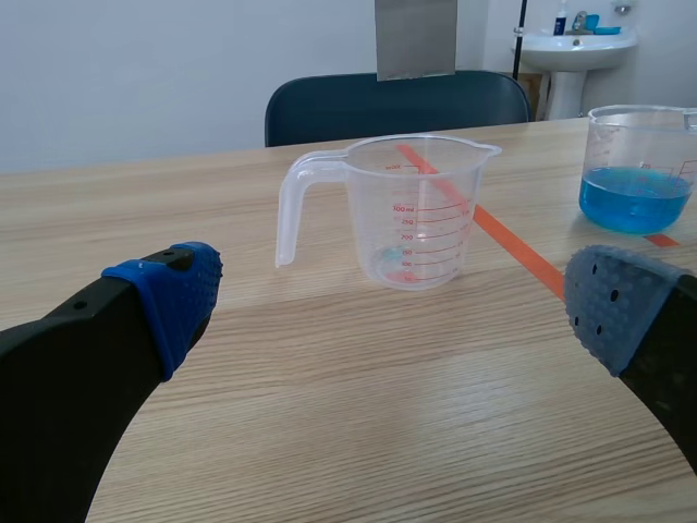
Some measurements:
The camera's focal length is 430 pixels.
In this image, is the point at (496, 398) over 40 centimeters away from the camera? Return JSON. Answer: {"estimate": false}
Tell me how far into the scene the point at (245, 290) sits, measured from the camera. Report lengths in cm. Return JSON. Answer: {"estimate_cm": 29.8}
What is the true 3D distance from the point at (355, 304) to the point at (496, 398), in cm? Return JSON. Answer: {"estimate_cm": 10.6}
